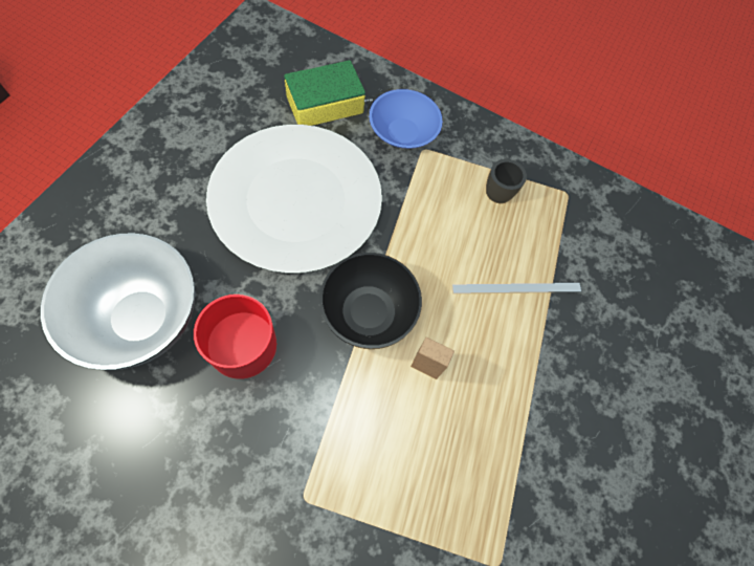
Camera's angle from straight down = 23°
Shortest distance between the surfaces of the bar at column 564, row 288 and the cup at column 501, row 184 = 5 inches
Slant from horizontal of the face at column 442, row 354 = 0°
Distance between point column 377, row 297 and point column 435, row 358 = 5 inches
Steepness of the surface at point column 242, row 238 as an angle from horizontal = 12°
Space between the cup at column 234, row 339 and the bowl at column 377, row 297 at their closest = 2 inches
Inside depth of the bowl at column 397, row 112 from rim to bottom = 1 inch
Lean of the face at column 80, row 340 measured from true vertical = 35°
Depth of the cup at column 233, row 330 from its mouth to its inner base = 2 inches
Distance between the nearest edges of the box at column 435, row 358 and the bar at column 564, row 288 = 3 inches
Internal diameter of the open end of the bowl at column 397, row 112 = 4 inches
